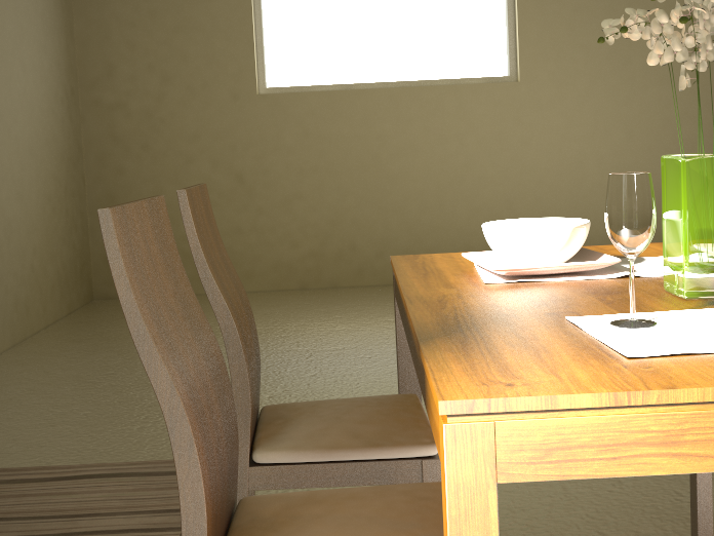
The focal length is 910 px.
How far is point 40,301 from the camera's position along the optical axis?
5970mm

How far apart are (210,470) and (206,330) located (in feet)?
0.98

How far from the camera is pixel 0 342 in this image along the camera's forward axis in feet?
17.4

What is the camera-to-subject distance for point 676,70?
6.93 meters

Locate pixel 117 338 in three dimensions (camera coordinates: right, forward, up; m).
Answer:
(-1.46, 5.59, -0.43)

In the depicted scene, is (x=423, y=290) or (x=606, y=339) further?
(x=423, y=290)

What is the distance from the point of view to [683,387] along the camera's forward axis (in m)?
1.05

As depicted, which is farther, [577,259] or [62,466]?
[62,466]

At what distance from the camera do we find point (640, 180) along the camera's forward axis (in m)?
1.34

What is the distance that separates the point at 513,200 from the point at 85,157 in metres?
3.33

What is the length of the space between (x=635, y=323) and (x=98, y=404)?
3199 millimetres

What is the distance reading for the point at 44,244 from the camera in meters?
6.08

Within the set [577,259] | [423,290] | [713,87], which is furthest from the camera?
[713,87]

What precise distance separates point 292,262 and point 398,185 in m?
1.02

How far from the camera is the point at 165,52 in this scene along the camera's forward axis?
22.6 feet

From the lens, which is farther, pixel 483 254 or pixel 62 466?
pixel 62 466

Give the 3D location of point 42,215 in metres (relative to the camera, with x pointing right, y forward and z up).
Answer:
(-2.09, 6.06, 0.35)

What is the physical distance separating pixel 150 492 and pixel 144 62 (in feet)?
15.2

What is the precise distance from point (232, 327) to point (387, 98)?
5312 millimetres

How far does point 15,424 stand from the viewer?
386cm

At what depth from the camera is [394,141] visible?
23.0ft

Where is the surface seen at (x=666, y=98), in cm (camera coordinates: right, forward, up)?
(239, 696, 131)

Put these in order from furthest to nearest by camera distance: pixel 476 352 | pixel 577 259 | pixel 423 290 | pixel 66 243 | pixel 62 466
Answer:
pixel 66 243
pixel 62 466
pixel 577 259
pixel 423 290
pixel 476 352
